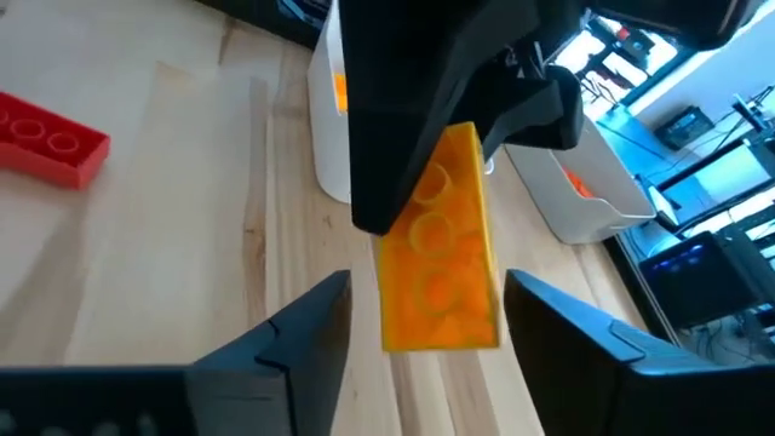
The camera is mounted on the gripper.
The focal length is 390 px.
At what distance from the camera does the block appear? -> 103mm.
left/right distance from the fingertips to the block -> 1mm right.
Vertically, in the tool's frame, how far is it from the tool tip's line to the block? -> 14mm up.
